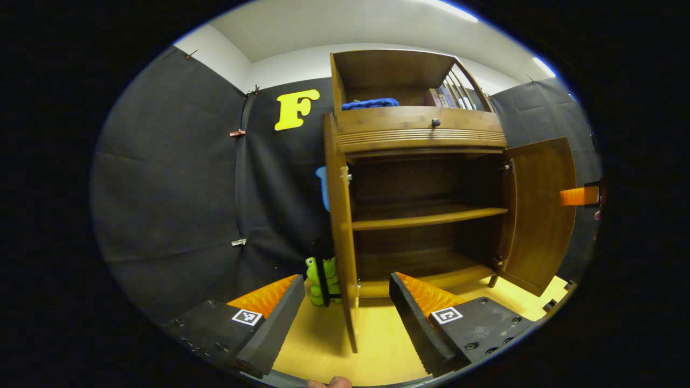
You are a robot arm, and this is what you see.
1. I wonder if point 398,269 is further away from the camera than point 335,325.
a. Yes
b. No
a. Yes
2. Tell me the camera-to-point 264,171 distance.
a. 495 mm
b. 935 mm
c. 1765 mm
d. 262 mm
b. 935 mm
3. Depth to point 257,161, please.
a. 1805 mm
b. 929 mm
b. 929 mm
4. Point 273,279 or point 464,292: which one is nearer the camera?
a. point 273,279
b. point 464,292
b. point 464,292
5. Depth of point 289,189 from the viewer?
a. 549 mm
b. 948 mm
b. 948 mm
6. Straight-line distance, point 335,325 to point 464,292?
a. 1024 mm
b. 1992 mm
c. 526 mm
c. 526 mm
